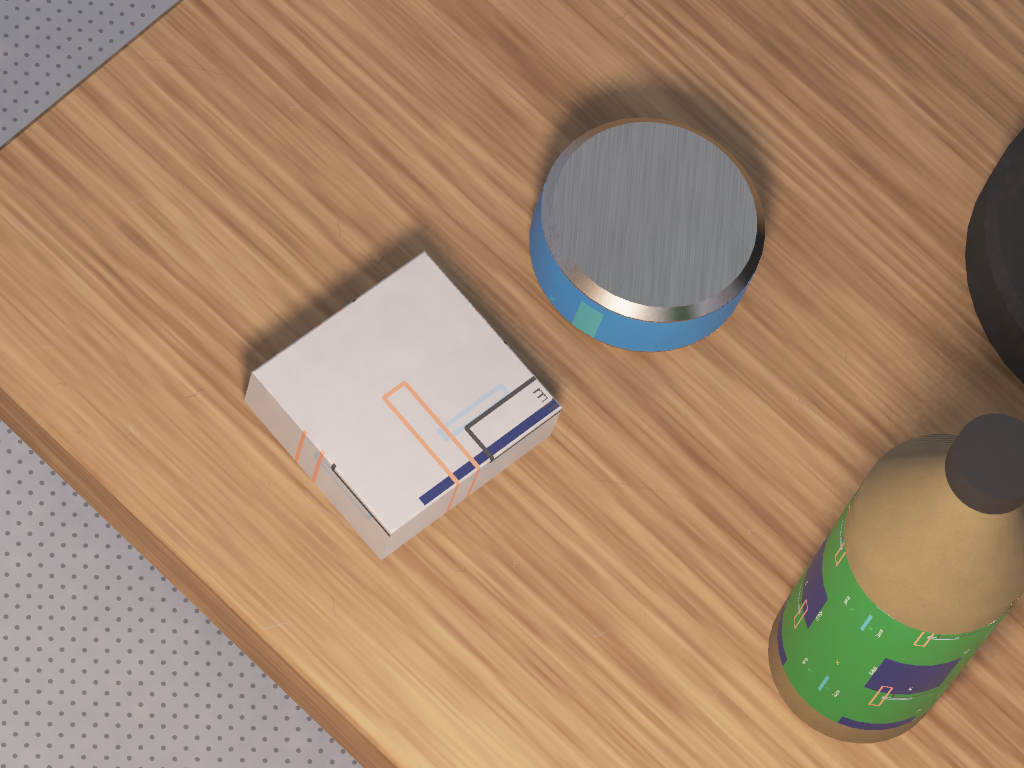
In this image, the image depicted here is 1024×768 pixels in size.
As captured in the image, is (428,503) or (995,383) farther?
(995,383)

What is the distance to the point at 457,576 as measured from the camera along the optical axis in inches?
54.79

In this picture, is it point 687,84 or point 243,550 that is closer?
point 243,550

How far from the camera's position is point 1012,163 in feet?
4.79

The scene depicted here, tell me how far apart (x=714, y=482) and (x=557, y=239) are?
0.352ft

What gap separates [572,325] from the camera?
4.713 ft

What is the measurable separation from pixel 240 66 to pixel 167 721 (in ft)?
2.17

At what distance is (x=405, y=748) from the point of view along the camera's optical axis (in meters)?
1.36

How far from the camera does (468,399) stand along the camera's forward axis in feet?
4.56

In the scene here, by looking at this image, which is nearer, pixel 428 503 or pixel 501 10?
pixel 428 503

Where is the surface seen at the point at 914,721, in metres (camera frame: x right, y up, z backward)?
(0.145, -0.122, -1.386)

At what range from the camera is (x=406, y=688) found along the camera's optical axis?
1.37m

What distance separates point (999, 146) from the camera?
1505 millimetres

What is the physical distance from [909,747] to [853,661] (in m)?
0.08

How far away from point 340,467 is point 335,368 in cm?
3.9

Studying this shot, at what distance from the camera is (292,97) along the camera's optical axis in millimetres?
1461

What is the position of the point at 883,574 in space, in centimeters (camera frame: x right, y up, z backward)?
(12.3, -6.3, -127.3)
